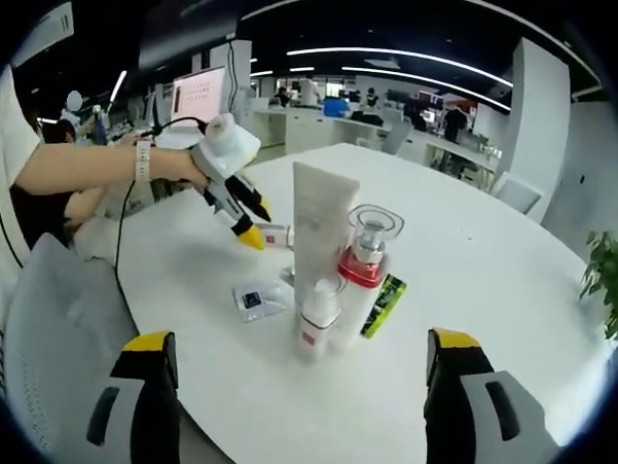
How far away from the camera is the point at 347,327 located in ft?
0.642

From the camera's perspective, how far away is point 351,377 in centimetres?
19.9

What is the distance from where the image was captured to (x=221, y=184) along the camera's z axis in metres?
0.269

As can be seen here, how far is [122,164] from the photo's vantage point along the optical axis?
191mm

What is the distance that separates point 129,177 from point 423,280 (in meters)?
0.470

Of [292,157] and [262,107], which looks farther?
[262,107]

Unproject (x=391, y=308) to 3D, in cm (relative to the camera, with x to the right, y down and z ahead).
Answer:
(11.7, 10.6, 27.9)

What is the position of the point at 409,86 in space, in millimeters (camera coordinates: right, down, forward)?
(2334, -3329, 3785)

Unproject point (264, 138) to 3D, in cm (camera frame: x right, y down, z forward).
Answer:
(-78.2, -168.8, 360.8)

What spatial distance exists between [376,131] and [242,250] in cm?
255.9

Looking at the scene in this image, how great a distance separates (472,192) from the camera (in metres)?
0.750

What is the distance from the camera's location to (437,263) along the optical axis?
36.2cm

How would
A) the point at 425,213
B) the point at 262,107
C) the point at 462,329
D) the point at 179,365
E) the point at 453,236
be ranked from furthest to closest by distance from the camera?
1. the point at 262,107
2. the point at 425,213
3. the point at 453,236
4. the point at 462,329
5. the point at 179,365

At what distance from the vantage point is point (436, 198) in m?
0.630

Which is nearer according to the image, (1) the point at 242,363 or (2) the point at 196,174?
(1) the point at 242,363

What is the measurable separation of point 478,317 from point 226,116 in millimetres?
467

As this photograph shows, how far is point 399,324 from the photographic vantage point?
25.7cm

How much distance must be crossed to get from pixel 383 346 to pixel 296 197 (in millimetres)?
204

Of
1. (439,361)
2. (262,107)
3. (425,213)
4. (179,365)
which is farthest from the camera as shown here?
(262,107)

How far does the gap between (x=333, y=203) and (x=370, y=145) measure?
255.4 centimetres

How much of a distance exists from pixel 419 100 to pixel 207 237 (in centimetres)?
519.4

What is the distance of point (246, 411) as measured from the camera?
0.518ft

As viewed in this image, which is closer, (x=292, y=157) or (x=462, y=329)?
(x=462, y=329)
